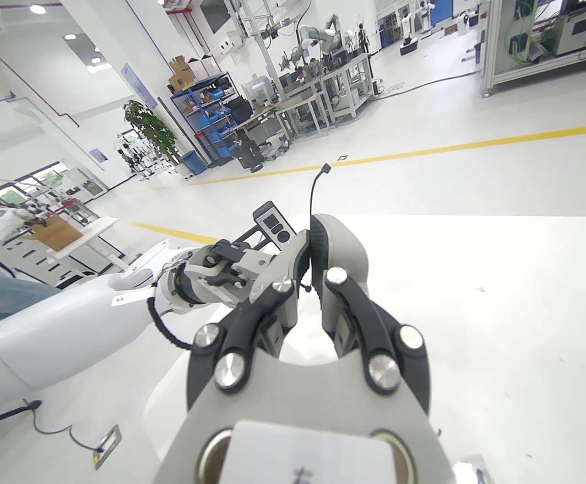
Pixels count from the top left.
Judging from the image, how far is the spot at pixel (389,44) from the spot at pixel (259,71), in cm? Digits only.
335.3

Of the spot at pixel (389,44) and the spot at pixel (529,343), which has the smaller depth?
spot at pixel (529,343)

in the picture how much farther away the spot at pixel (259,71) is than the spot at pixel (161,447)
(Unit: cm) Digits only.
429.2

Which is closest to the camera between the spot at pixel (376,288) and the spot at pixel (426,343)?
spot at pixel (426,343)

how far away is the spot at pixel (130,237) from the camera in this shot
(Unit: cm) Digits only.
354.1

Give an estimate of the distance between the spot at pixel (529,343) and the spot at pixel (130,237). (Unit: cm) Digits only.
473.3

